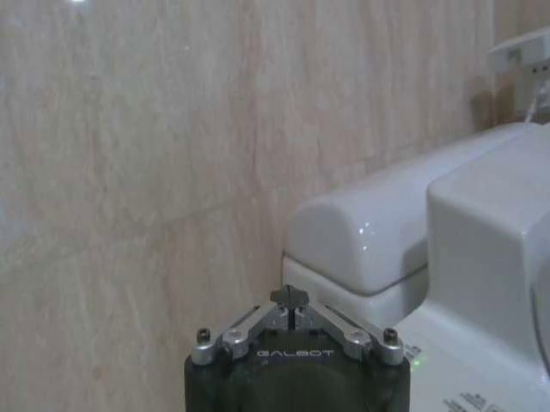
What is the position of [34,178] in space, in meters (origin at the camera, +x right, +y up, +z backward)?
(-0.238, 0.024, -0.275)

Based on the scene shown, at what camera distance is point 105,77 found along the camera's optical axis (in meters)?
0.30

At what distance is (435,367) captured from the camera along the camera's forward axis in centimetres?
18.7

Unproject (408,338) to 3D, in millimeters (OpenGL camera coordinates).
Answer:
(98, -72, -208)

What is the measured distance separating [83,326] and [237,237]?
18.1cm

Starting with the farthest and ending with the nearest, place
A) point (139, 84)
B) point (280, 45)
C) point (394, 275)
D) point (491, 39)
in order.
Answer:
point (491, 39)
point (280, 45)
point (139, 84)
point (394, 275)

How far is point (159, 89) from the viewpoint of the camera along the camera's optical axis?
12.72 inches

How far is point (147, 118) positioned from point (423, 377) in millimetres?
321

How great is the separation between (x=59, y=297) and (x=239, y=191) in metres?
0.21

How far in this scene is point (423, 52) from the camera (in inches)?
22.38

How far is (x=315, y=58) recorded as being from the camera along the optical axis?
42.9 centimetres

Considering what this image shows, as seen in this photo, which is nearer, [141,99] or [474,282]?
[474,282]

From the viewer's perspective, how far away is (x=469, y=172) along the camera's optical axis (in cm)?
22.2

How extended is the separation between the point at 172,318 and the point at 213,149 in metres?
0.16

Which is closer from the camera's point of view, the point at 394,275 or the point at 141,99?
the point at 394,275

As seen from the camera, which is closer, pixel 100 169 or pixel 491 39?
pixel 100 169

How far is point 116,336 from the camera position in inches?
12.08

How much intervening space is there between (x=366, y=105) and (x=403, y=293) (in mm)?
294

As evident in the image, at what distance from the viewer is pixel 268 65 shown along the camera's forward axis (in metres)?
0.39

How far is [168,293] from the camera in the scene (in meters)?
0.33

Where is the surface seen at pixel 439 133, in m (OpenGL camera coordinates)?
(0.351, 0.126, -0.602)

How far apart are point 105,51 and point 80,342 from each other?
0.764 feet

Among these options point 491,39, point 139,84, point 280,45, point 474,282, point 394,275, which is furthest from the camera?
point 491,39
